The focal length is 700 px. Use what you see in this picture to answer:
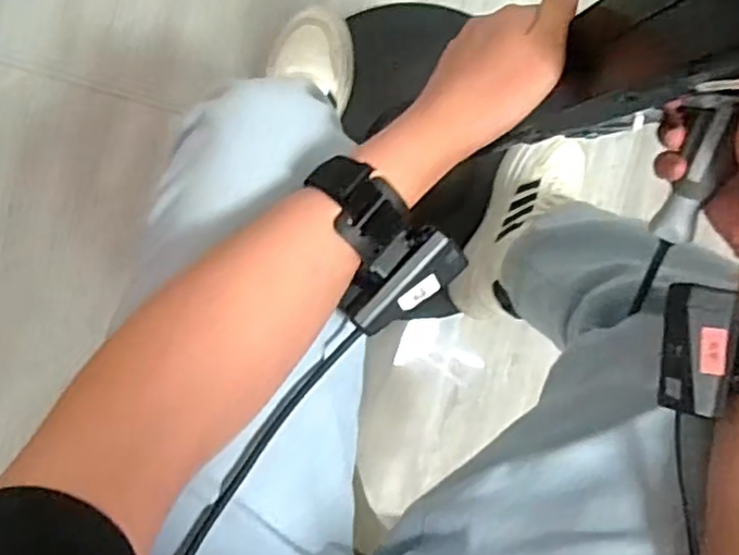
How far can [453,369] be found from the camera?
1006mm

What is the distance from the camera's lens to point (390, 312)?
37.6cm

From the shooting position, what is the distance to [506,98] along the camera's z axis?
0.359 meters

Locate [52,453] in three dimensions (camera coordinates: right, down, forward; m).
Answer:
(-0.126, 0.070, 0.271)

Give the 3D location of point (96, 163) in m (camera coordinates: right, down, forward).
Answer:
(-0.381, -0.158, 0.943)

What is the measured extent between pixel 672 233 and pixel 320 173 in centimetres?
24.3

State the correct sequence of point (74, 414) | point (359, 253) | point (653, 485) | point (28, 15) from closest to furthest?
point (74, 414) → point (359, 253) → point (653, 485) → point (28, 15)

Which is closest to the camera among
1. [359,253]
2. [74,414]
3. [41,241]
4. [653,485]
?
[74,414]

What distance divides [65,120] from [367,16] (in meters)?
0.434

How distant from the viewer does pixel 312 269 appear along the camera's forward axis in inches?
13.23

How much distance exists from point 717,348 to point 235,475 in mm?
262

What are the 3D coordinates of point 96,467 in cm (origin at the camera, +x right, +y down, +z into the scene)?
(-11.2, 7.7, 27.9)

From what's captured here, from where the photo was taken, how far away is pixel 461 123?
0.359 meters

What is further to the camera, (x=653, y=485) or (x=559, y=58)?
(x=653, y=485)

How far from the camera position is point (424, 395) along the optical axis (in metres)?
1.008

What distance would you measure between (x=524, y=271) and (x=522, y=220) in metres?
0.095

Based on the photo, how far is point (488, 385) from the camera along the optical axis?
996mm

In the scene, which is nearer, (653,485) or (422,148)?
(422,148)

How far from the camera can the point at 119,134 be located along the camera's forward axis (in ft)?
3.075

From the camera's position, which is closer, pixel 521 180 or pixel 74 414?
pixel 74 414

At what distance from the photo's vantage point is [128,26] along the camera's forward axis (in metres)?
0.894

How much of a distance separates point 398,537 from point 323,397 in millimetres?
131

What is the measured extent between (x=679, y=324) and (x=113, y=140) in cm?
78.7
